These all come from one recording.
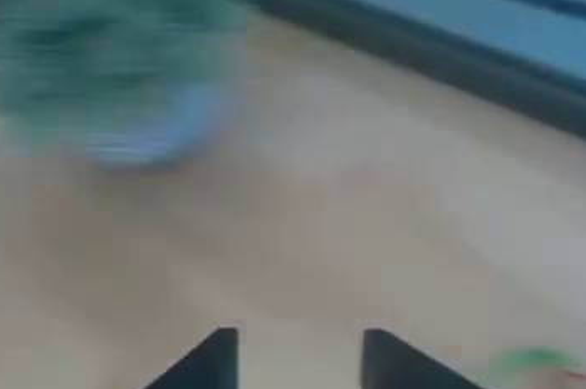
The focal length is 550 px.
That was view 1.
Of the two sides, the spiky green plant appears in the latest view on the left.
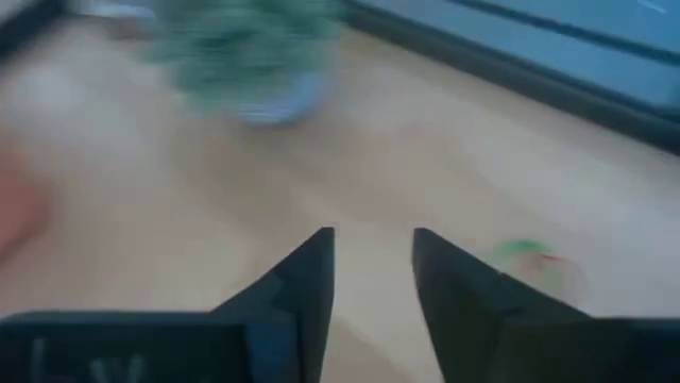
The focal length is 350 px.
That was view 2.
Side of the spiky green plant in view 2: left.
